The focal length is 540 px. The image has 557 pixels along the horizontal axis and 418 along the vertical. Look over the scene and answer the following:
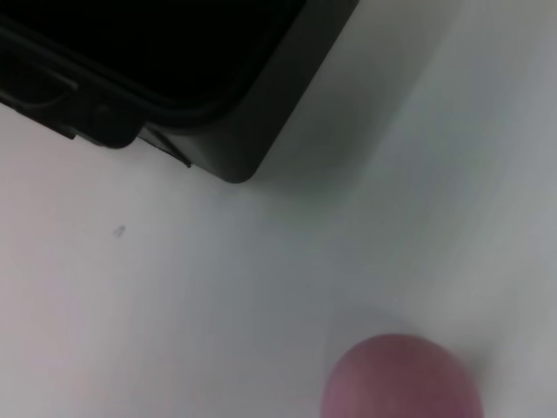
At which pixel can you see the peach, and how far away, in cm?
(400, 383), 20.3 cm

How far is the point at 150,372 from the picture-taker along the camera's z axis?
218mm

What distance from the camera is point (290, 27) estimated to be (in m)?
0.14

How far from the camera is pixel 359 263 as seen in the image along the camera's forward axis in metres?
0.22

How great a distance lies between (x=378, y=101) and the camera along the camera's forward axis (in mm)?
227

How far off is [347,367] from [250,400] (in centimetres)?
4.1

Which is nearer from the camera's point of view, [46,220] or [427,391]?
[427,391]

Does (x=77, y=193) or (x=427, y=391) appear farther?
(x=77, y=193)

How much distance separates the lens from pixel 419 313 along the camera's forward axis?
0.22 meters

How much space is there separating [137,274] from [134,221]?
2.2cm

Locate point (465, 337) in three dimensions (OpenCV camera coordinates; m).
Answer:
(0.080, 0.053, 0.217)

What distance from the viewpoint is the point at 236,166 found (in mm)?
193

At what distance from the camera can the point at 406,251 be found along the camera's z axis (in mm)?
221

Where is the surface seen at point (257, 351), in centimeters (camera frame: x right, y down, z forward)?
(-0.3, 5.9, 21.8)

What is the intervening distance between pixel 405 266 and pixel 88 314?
13.0 centimetres

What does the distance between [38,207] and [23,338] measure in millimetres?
54

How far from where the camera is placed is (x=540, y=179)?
22.3 centimetres
